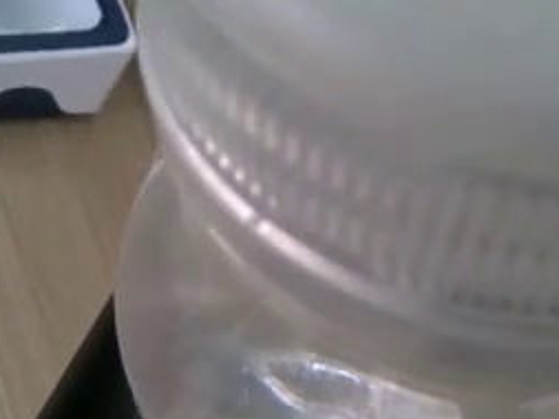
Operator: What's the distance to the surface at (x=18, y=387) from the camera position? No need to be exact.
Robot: 34 cm
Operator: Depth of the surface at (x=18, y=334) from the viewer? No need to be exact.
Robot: 35 cm
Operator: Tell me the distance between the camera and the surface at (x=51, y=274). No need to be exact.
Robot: 37 cm
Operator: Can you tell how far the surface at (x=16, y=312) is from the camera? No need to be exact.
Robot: 35 cm
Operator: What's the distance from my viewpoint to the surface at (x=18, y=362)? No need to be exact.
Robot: 34 cm
